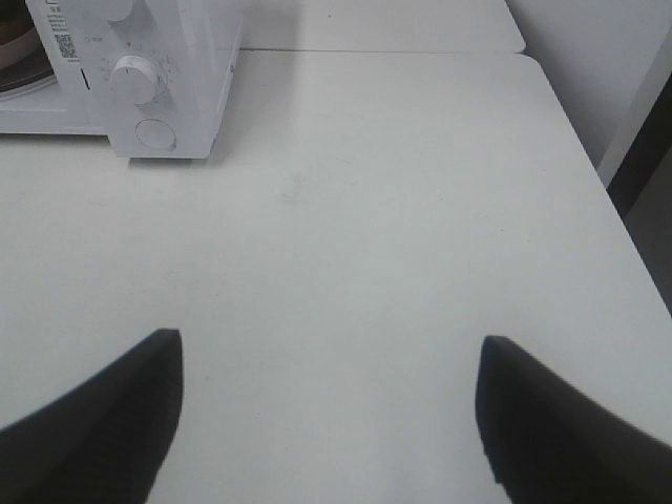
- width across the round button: 3.6 cm
